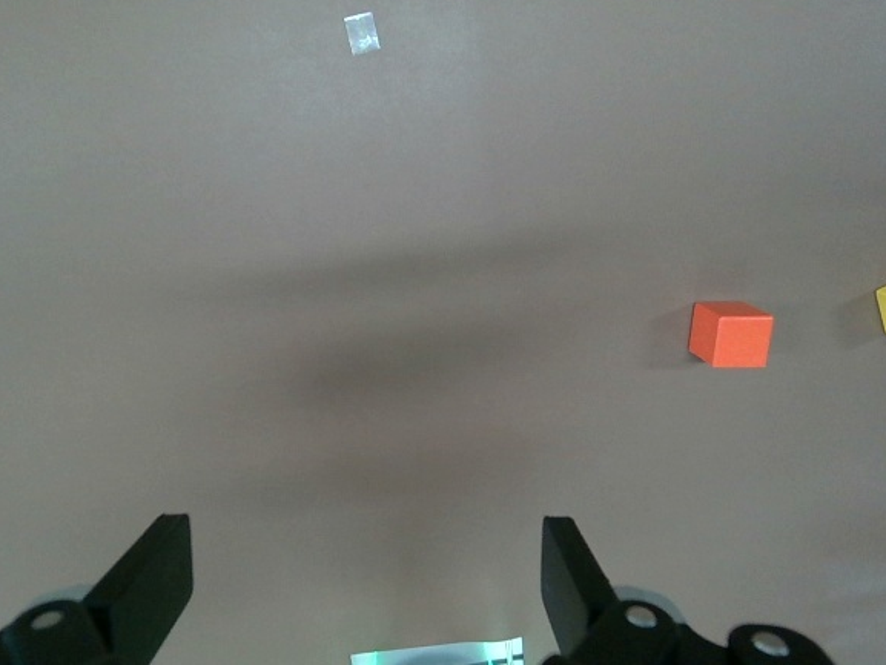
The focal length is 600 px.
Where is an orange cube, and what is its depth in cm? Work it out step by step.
Pixel: (730, 334)
Edges: (730, 301), (730, 367)
Span in the image = 367 − 301 = 66 px
Actual span ≈ 6.2 cm
Distance from the camera = focal length × actual span ÷ span in the image = 600 × 6.2 ÷ 66 = 56.4 cm
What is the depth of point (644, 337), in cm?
57.4
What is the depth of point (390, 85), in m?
0.504
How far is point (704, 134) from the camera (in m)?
0.524
